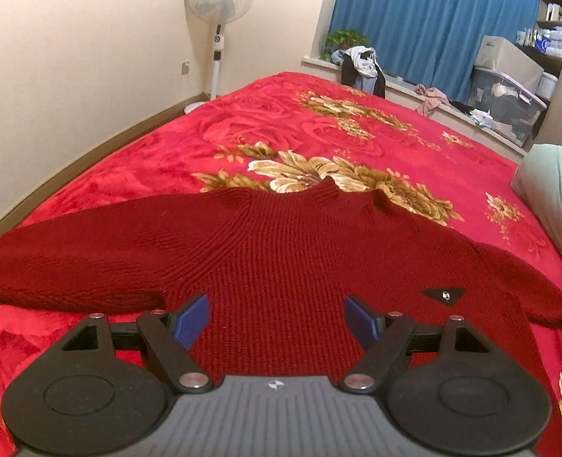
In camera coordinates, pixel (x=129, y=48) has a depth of 111 cm.
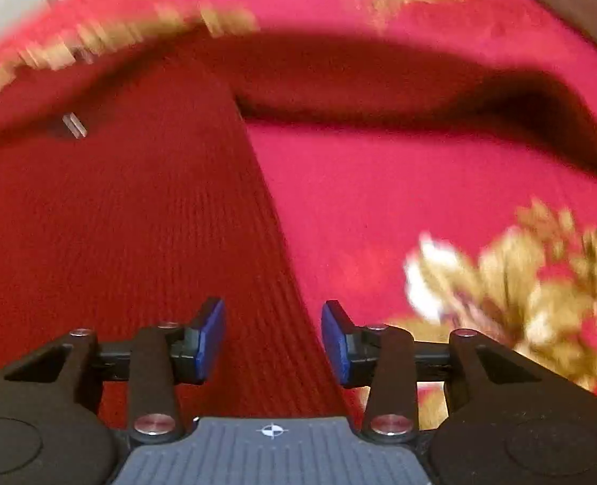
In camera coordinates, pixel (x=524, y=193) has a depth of 25 cm.
